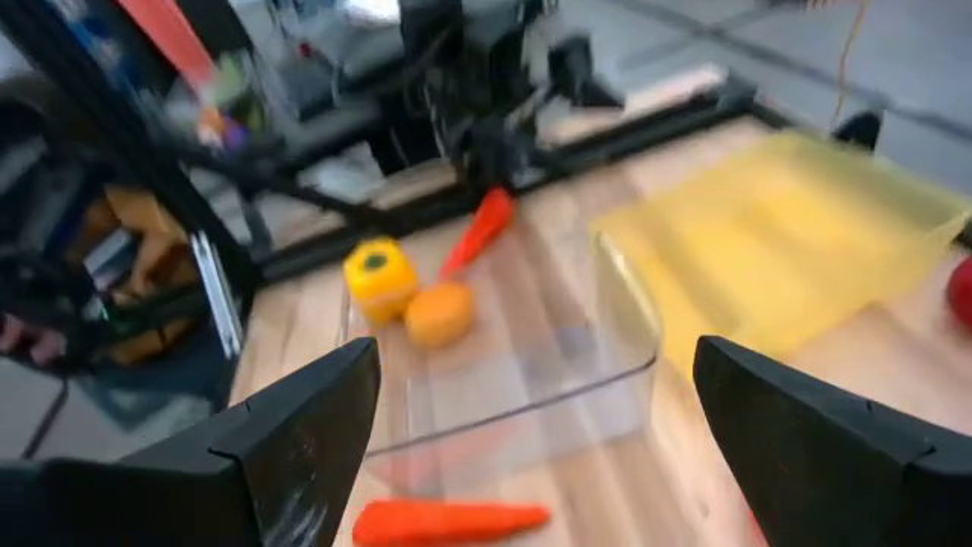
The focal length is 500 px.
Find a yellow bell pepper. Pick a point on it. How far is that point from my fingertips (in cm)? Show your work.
Where the fingertips would meet: pixel (540, 360), depth ~ 10.9 cm
Yellow bell pepper: pixel (380, 271), depth ~ 54.6 cm
Ahead = object depth - fingertip depth = 54.6 - 10.9 = 43.7 cm
Right of the fingertips ~ -13.4 cm
Down from the fingertips ~ -2.3 cm
Total distance = sqrt(ahead**2 + right**2 + down**2) = sqrt(43.7**2 + (-13.4)**2 + (-2.3)**2) = 45.8 cm
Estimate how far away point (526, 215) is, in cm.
64.2
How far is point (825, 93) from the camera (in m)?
2.175
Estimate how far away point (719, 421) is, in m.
0.097
